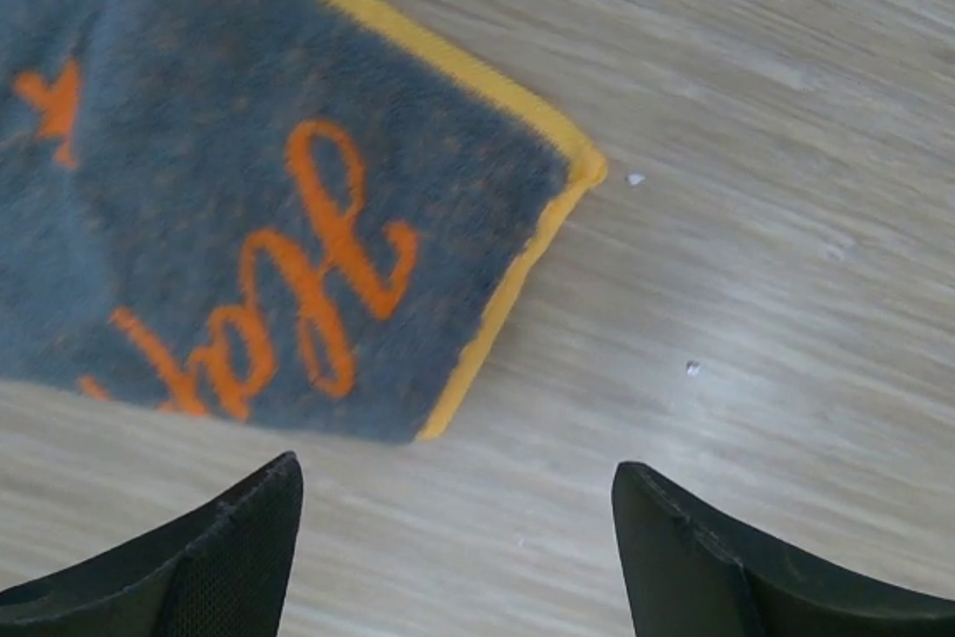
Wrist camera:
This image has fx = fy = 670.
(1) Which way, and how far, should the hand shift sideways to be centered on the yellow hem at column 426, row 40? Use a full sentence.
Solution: In the left-right direction, the yellow hem at column 426, row 40 is displaced from the claw by 1.0 cm to the left.
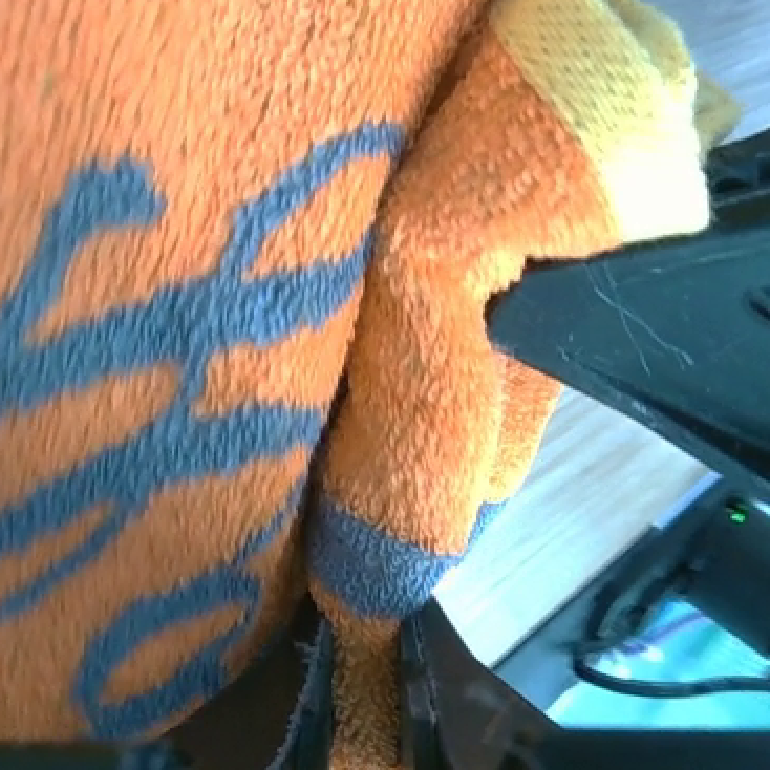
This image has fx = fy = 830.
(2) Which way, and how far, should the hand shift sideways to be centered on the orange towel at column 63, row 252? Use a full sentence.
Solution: In the left-right direction, the orange towel at column 63, row 252 is displaced from the claw by 2.7 cm to the left.
